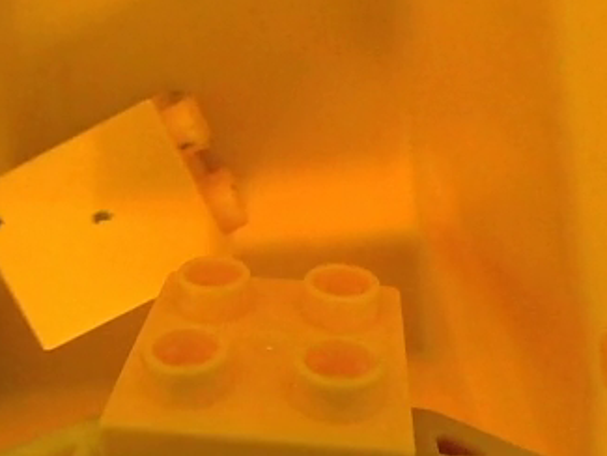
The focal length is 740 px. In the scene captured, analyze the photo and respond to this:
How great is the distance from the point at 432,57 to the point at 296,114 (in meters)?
0.032

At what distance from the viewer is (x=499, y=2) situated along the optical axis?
3.93 inches

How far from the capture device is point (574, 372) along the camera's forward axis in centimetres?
9.6

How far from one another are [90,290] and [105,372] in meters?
0.046

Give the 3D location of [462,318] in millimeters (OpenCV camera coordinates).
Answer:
(30, 17, 146)

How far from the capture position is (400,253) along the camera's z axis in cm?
16.4

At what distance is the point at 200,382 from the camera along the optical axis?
7.6 cm

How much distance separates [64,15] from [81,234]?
0.052 m

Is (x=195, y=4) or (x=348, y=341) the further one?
(x=195, y=4)

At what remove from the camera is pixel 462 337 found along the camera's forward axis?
0.148 meters

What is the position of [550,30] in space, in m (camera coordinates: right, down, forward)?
(0.028, -0.023, 0.086)

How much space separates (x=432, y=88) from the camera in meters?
0.141

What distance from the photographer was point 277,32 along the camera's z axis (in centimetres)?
15.2

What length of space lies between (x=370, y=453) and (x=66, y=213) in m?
0.074

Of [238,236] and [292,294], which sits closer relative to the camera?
[292,294]

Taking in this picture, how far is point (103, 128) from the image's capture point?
12.2 cm

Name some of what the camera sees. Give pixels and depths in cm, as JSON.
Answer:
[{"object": "yellow bin", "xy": [505, 10], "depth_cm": 9.8}, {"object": "loose brick", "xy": [94, 217], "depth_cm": 12.4}, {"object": "yellow brick", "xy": [262, 376], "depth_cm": 8.1}]

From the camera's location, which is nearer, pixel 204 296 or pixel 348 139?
pixel 204 296
